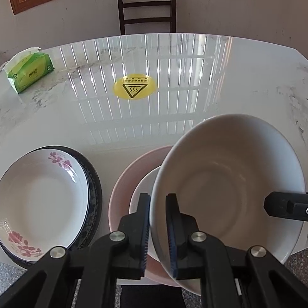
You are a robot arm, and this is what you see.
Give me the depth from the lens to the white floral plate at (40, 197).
The white floral plate at (40, 197) is at a depth of 10.1 in.
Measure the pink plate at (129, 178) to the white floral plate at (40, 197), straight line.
Straight-line distance, the pink plate at (129, 178) to the white floral plate at (40, 197): 6.4 in.
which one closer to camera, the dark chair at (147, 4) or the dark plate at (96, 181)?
Looking at the dark chair at (147, 4) and the dark plate at (96, 181), what sits nearer the lens is the dark plate.
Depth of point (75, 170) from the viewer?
Judging by eye, point (75, 170) is 10.4 in from the camera.
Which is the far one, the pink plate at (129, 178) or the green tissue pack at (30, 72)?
Seen from the camera, of the pink plate at (129, 178) and the green tissue pack at (30, 72) the further one is the green tissue pack.
